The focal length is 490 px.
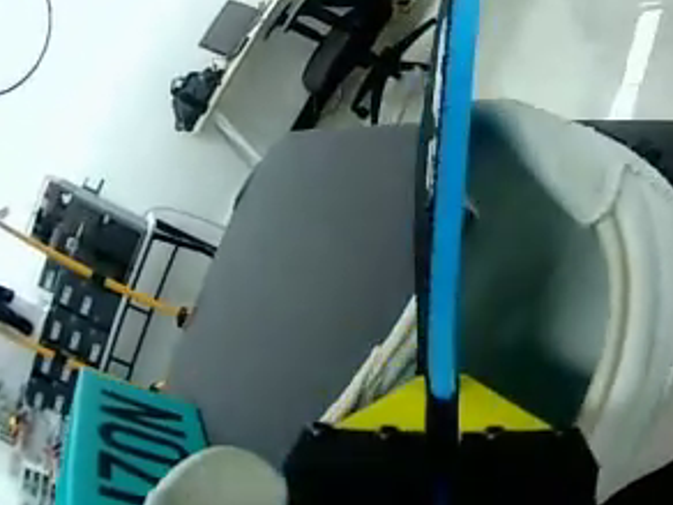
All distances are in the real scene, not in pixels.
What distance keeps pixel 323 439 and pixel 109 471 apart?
397 mm

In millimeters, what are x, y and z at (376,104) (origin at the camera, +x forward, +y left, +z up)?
(2254, -182, 706)

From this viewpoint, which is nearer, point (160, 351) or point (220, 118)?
point (220, 118)

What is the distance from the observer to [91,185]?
9.296 feet

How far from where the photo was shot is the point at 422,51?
2281mm

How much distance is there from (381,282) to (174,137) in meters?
2.958

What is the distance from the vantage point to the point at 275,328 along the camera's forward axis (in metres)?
0.473

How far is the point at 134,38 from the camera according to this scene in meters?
2.732

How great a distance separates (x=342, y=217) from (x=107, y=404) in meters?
0.337

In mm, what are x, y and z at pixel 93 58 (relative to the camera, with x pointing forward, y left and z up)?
(2660, 1617, 1160)

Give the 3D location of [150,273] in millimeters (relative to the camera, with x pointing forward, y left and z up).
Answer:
(3101, 1253, -156)

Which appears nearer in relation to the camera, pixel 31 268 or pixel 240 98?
pixel 31 268

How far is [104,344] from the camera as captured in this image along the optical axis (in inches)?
104.93

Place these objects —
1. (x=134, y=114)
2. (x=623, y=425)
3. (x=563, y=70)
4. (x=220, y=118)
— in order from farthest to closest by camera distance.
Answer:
1. (x=134, y=114)
2. (x=220, y=118)
3. (x=563, y=70)
4. (x=623, y=425)

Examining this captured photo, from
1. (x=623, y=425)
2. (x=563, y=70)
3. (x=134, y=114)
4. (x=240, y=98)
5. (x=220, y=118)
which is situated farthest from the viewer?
(x=240, y=98)

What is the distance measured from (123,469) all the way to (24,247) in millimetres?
2863

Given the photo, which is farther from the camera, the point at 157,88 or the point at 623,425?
the point at 157,88

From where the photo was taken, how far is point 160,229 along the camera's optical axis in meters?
2.815

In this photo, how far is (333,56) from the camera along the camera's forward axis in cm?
204.0

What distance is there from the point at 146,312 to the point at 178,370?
2.665 metres

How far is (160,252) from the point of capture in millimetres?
3113

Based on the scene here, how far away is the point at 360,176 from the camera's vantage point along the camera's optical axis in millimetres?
450

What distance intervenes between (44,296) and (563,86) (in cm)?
293.0
